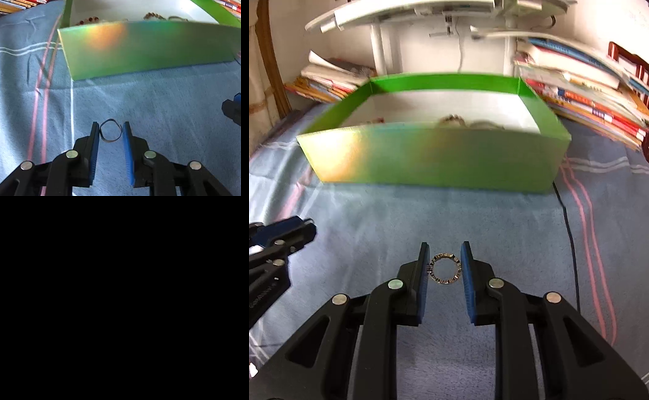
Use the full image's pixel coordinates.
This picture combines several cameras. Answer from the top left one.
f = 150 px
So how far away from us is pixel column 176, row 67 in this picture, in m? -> Roughly 0.195 metres from the viewpoint.
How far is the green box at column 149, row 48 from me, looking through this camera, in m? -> 0.155 metres, roughly.
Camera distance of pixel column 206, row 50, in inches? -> 6.9 inches or so.
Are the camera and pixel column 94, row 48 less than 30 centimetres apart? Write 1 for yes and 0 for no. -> 1
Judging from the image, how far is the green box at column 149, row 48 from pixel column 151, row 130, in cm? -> approx 8.6 centimetres
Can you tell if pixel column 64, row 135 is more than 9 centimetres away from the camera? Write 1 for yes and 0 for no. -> 1
